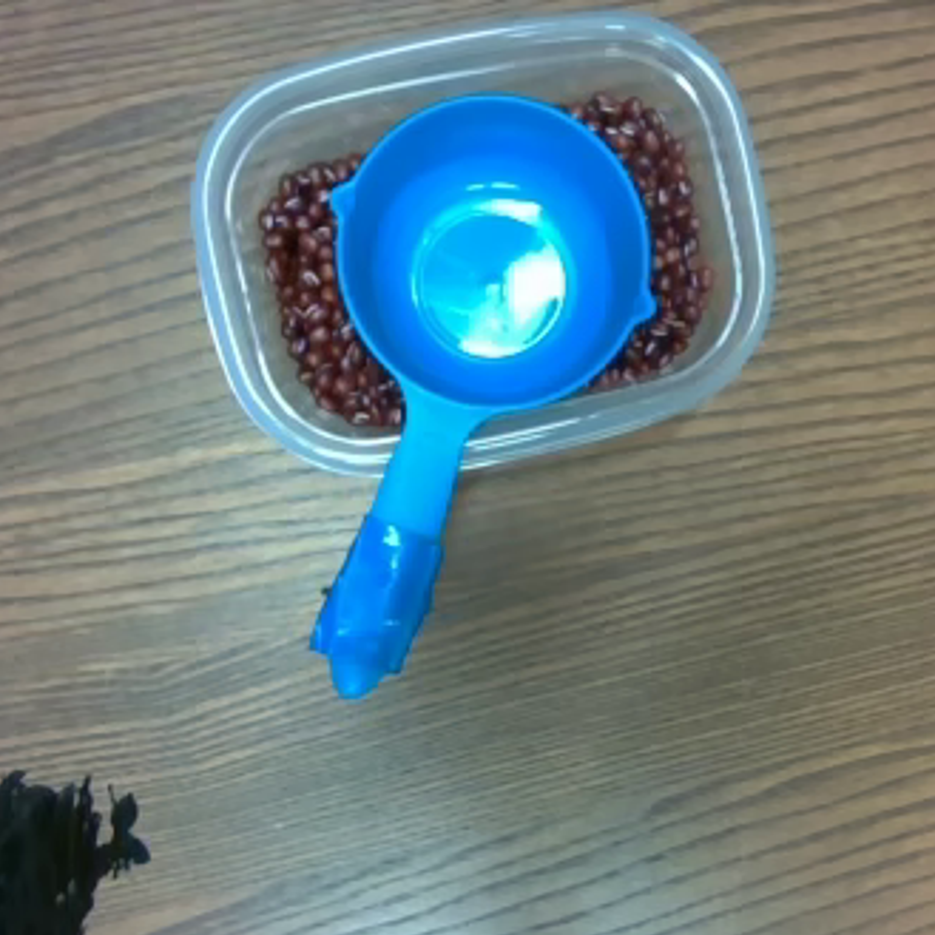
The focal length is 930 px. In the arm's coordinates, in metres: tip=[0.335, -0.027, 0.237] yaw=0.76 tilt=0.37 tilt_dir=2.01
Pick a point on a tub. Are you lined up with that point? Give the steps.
Tub: pixel (731, 206)
Where the gripper would land: (475, 547)
Error right in the image: about 0.074 m
Error up in the image: about 0.109 m
Image right, in the arm's axes = (cos(yaw), sin(yaw)) = (cos(0.76), sin(0.76)) = (0.725, 0.689)
Image up, in the arm's axes = (-sin(yaw), cos(yaw)) = (-0.689, 0.725)
Move = error right * image right + error up * image up = 0.074 * (0.725, 0.689) + 0.109 * (-0.689, 0.725) = (-0.021, 0.130) m
New position = tip + move = (0.335, -0.027) + (-0.021, 0.130) = (0.314, 0.103) m
Distance to move = sqrt((-0.021)^2 + 0.130^2) = 0.132 m
Lined up (within 0.02 m)? 0.132 >= 0.02, so no
